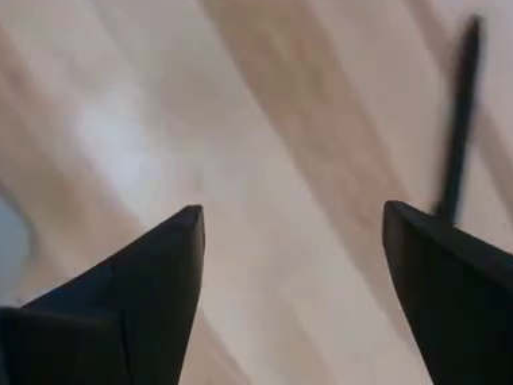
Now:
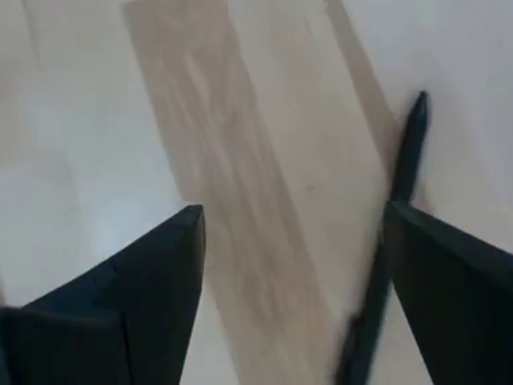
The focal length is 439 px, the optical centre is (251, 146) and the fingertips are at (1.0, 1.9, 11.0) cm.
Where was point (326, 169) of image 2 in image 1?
[400, 96]
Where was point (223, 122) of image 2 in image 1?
[308, 79]
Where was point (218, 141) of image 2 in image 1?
[308, 95]
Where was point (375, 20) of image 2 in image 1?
out of view
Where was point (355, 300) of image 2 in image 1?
[434, 193]
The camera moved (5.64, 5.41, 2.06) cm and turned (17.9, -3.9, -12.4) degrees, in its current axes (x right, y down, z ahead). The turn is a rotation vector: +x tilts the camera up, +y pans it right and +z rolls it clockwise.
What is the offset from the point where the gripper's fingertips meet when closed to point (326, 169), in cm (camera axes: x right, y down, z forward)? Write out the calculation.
Same point in image 1: (400, 96)
Lens distortion: small
Without the rotation = (400, 96) rotated by (-17.9, 3.9, 12.4) degrees = (431, 273)
Shift in x = 431 - 326 = 105 px
Pixels from centre = 431 - 251 = 180 px
Depth = (focal length * move right - pixels from centre * move ahead) / shift = (439 * 5.64 - 180 * 2.06) / 105 = (2475.96 - 370.8) / 105 = 2105.16 / 105 = 20.0 cm
Right of the camera = (x - centre x) * depth / focal length = (326 - 251) * 20.0 / 439 = 3.4 cm
Down from the camera = (y - centre y) * depth / focal length = (169 - 146) * 20.0 / 439 = 1.0 cm
Offset = (right, down, depth) - fingertips = (3.4, 1.0, 20.0) - (1.0, 1.9, 11.0) = (2.4, -0.9, 9.0) cm
Would closing now pinch that exact spot? no
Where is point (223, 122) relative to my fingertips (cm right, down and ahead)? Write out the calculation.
Same point in image 1: (308, 79)
Lens distortion: small
Without the rotation = (308, 79) rotated by (-17.9, 3.9, 12.4) degrees = (337, 234)
Shift in x = 337 - 223 = 114 px
Pixels from centre = 337 - 251 = 86 px
Depth = (focal length * move right - pixels from centre * move ahead) / shift = (439 * 5.64 - 86 * 2.06) / 114 = (2475.96 - 177.16) / 114 = 2298.8 / 114 = 20.2 cm
Right of the camera = (x - centre x) * depth / focal length = (223 - 251) * 20.2 / 439 = -1.3 cm
Down from the camera = (y - centre y) * depth / focal length = (122 - 146) * 20.2 / 439 = -1.1 cm
Offset = (right, down, depth) - fingertips = (-1.3, -1.1, 20.2) - (1.0, 1.9, 11.0) = (-2.3, -3.0, 9.2) cm
Would closing now pinch that exact spot? no
